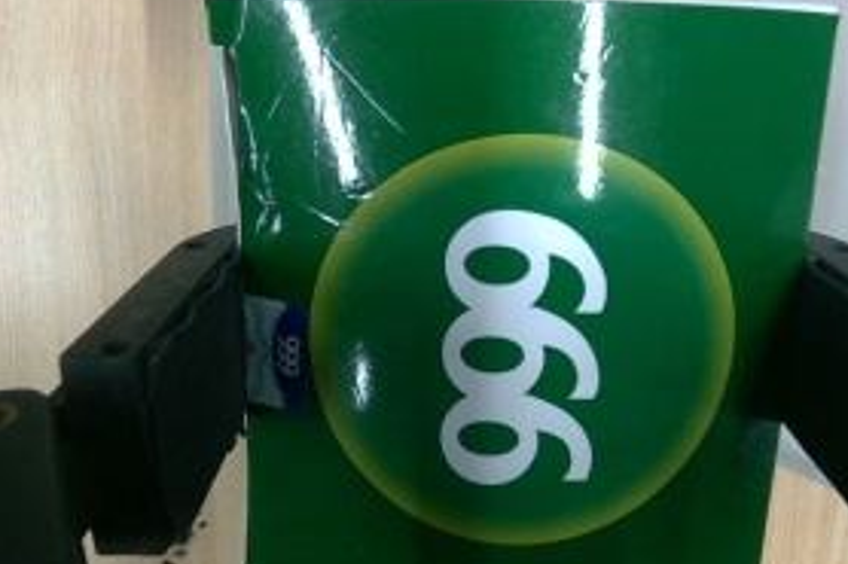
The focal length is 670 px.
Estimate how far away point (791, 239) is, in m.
0.082
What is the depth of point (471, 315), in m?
0.082
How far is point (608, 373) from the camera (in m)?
0.083
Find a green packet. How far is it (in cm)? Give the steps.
Pixel: (526, 163)
Opposite edges: (248, 289), (791, 289)
Size in pixels = 791 - 248 = 543 px
Physical size ≈ 6.9 cm
Depth = focal length · physical size / size in pixels = 670 · 6.9 / 543 = 8.5 cm
